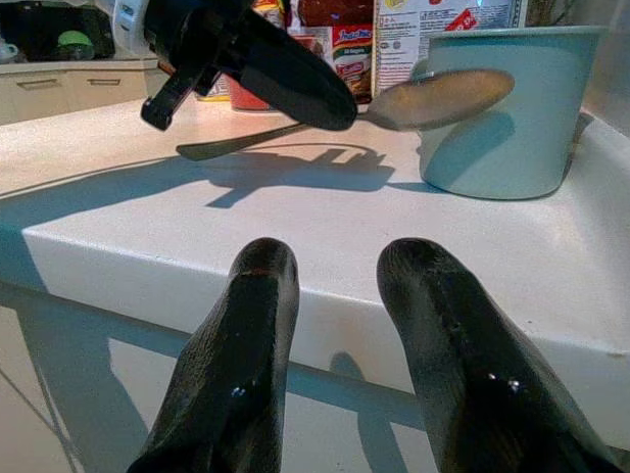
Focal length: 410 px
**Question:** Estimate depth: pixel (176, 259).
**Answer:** About 16 cm.

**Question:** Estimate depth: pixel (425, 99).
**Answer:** About 19 cm.

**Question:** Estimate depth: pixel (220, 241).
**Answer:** About 18 cm.

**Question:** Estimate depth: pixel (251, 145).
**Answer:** About 34 cm.

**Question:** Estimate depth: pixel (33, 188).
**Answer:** About 25 cm.

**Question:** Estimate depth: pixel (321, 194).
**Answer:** About 23 cm.

